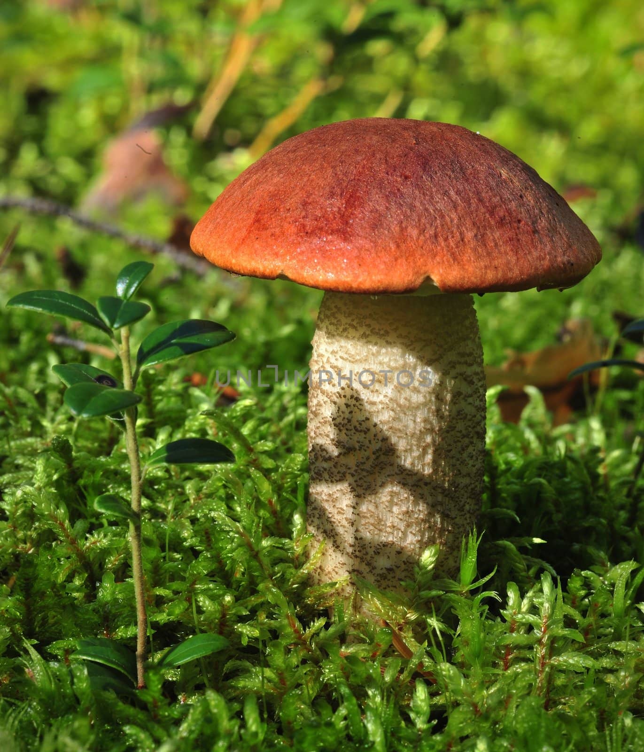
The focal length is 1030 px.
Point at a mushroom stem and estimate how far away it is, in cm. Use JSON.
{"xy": [393, 432], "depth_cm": 22.4}
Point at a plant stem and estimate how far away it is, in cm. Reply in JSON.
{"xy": [135, 507], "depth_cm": 19.3}
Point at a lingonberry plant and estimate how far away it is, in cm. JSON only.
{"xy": [124, 414], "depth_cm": 19.8}
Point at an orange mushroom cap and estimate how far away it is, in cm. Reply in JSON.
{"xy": [395, 214], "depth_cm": 20.0}
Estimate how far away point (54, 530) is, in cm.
24.1
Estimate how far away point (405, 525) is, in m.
0.231
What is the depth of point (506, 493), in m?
0.272
